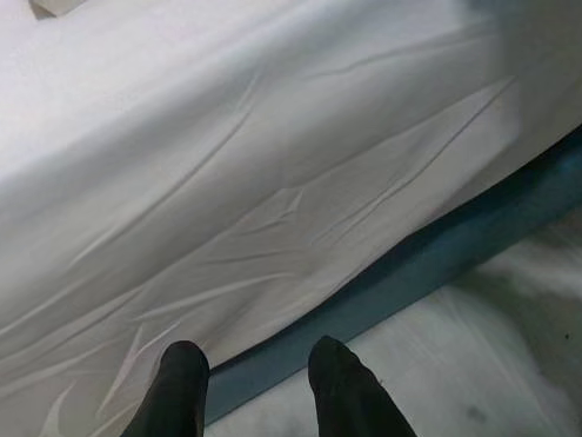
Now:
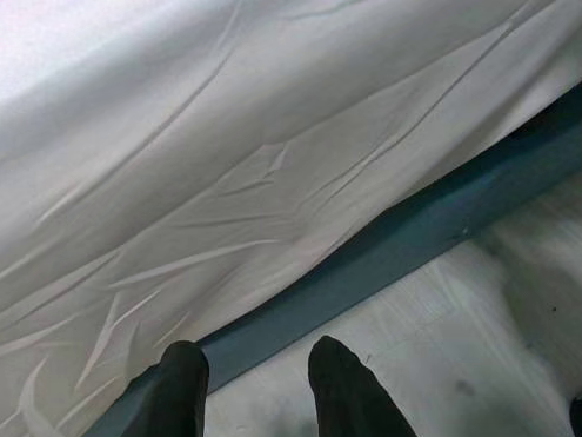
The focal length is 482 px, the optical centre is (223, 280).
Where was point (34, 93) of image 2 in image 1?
[74, 147]
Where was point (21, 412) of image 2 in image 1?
[45, 436]
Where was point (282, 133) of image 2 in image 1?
[299, 178]
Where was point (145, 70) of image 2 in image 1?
[174, 125]
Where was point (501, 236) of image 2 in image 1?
[511, 263]
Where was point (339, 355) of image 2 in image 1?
on the gripper
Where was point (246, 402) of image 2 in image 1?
[258, 425]
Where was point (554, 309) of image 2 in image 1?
[566, 336]
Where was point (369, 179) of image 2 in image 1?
[381, 216]
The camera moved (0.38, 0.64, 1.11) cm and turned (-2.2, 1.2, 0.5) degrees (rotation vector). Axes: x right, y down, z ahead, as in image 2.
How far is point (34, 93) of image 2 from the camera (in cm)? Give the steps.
In image 1: (74, 147)
Lens distortion: small
Corrected for the turn = (74, 147) rotated by (2.2, -1.2, -0.5) degrees = (60, 127)
Shift in y = 127 − 93 = 34 px
Pixels from centre = 127 − 280 = -153 px
Depth = (focal length × move down − pixels from centre × move ahead) / shift = (482 × 0.64 − (-153) × 1.11) / 34 = (308.48 − (-169.83)) / 34 = 478.31 / 34 = 14.1 cm
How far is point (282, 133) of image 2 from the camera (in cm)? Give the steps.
In image 1: (299, 178)
Lens distortion: small
Corrected for the turn = (299, 178) rotated by (2.2, -1.2, -0.5) degrees = (288, 158)
Shift in y = 158 − 133 = 25 px
Pixels from centre = 158 − 280 = -122 px
Depth = (focal length × move down − pixels from centre × move ahead) / shift = (482 × 0.64 − (-122) × 1.11) / 25 = (308.48 − (-135.42)) / 25 = 443.9 / 25 = 17.8 cm
